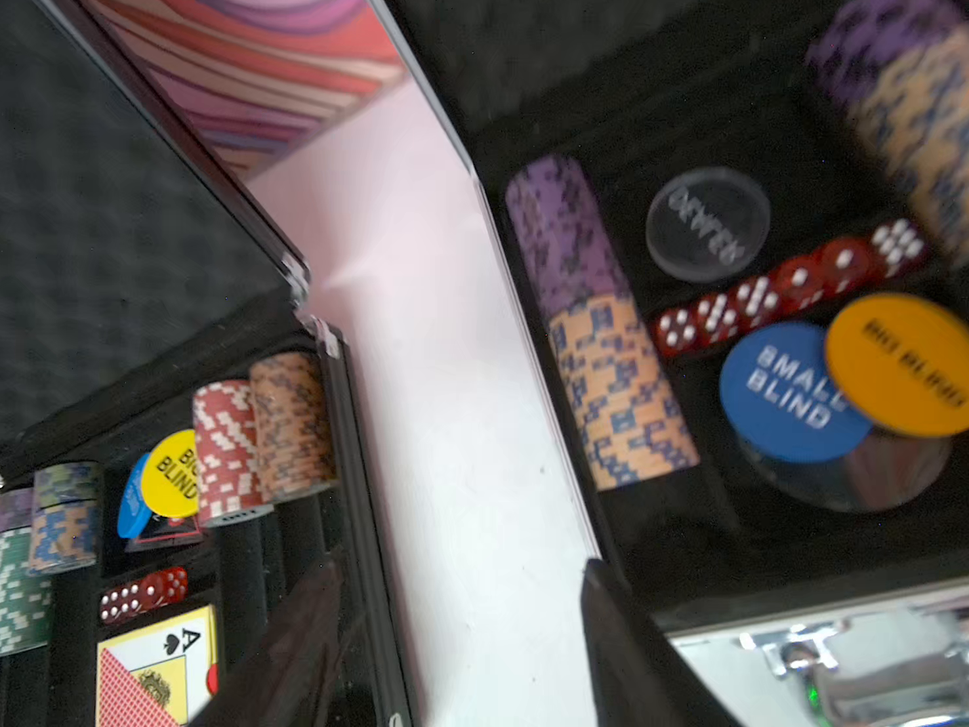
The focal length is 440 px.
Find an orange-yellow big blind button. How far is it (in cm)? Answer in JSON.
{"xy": [910, 361], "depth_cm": 15.8}
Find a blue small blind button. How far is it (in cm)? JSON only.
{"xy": [790, 393], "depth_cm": 17.0}
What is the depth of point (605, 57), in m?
0.203
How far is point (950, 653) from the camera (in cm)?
15.1
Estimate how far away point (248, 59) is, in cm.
32.2
